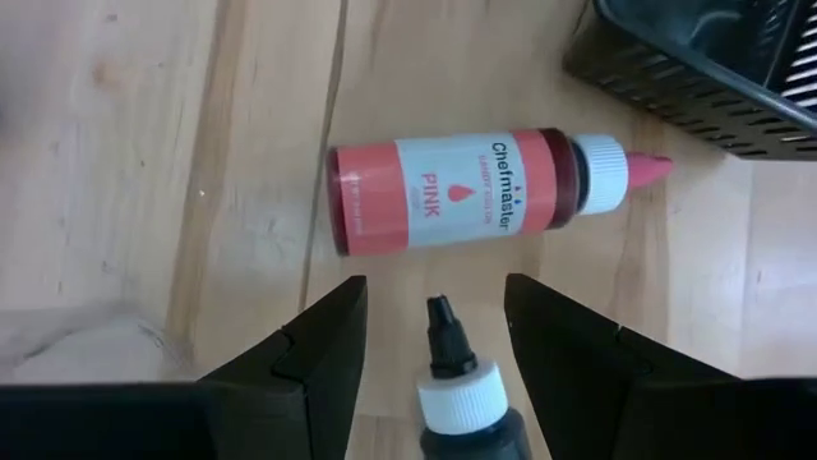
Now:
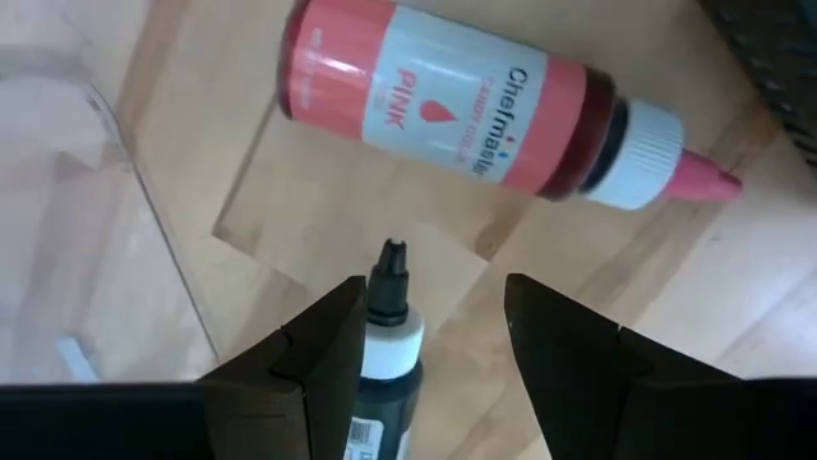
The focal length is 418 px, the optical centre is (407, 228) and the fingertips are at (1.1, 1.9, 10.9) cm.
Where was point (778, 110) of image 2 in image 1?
[652, 111]
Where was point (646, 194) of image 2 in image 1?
[620, 191]
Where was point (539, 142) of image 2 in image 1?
[536, 182]
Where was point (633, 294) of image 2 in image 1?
[653, 283]
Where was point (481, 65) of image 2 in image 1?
[473, 151]
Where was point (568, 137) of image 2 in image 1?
[554, 171]
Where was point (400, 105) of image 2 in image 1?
[432, 198]
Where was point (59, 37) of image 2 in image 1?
[104, 287]
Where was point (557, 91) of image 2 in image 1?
[529, 146]
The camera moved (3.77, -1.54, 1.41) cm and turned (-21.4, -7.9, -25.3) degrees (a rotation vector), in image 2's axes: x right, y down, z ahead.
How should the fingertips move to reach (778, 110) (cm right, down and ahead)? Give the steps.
In image 1: (652, 111)
Lens distortion: small
With the camera's turn undone = (652, 111) rotated by (21.4, 7.9, 25.3) degrees = (856, 70)
Disparity in x = 856 − 778 = 78 px
Pixels from centre = 856 − 407 = 449 px
Depth = (focal length × move right − pixels from centre × move ahead) / disparity = (418 × 3.77 − 449 × 1.41) / 78 = (1575.86 − 633.09) / 78 = 942.77 / 78 = 12.1 cm
Right of the camera ≈ 10.9 cm
Down from the camera ≈ -3.5 cm
From the fingertips = (right, down, depth) − fingertips = (10.9, -3.5, 12.1) − (1.1, 1.9, 10.9) = (9.8, -5.4, 1.2) cm
If I closed now, would that point be between the fingertips? no
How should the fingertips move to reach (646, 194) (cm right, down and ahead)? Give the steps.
In image 1: (620, 191)
Lens distortion: small
With the camera's turn undone = (620, 191) rotated by (21.4, 7.9, 25.3) degrees = (746, 145)
Disparity in x = 746 − 646 = 100 px
Pixels from centre = 746 − 407 = 339 px
Depth = (focal length × move right − pixels from centre × move ahead) / disparity = (418 × 3.77 − 339 × 1.41) / 100 = (1575.86 − 477.99) / 100 = 1097.87 / 100 = 11.0 cm
Right of the camera = (x − centre x) × depth / focal length = (646 − 407) × 11.0 / 418 = 6.3 cm
Down from the camera = (y − centre y) × depth / focal length = (194 − 228) × 11.0 / 418 = -0.9 cm
From the fingertips = (right, down, depth) − fingertips = (6.3, -0.9, 11.0) − (1.1, 1.9, 10.9) = (5.2, -2.8, 0.1) cm
If I closed now, would that point be between the fingertips? no
